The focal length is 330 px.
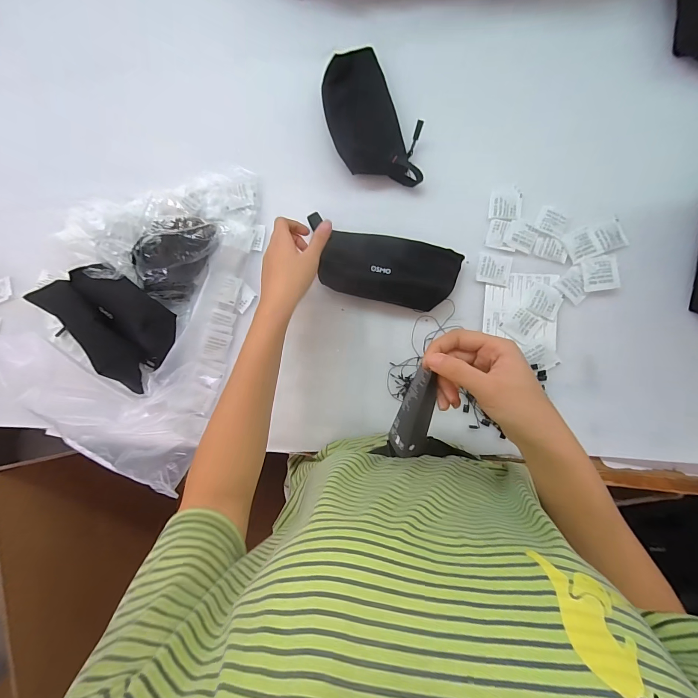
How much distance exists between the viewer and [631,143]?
43.6 centimetres

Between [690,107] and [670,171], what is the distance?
8.8cm

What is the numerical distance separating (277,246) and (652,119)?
514 millimetres

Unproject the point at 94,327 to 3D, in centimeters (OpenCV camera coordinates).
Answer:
(-33.0, -2.7, 43.3)

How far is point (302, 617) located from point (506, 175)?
0.52m

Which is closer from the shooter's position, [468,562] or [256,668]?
[256,668]

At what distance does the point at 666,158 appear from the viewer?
0.43 metres

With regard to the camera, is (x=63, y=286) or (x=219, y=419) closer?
(x=219, y=419)

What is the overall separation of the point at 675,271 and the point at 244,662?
1.850 feet

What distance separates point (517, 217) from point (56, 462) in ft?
3.93

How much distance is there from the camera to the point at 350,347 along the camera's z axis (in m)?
0.47

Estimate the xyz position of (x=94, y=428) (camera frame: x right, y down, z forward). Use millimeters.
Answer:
(-357, 111, 469)

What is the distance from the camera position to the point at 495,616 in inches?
7.29

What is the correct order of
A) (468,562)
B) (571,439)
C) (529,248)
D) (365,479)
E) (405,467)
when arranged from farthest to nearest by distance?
(529,248) > (405,467) > (365,479) > (571,439) > (468,562)

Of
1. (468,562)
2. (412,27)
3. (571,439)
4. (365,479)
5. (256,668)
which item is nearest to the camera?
(256,668)

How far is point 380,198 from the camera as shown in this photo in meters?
0.49

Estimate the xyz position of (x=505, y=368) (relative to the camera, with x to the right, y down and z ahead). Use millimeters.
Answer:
(125, 16, 266)

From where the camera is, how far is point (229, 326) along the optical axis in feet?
1.62

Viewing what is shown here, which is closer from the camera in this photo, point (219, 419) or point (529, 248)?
point (219, 419)

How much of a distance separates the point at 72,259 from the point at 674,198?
0.84 metres

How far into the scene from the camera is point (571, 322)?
0.42m

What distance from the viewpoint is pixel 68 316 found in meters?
0.43

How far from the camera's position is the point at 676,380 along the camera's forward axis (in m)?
0.40
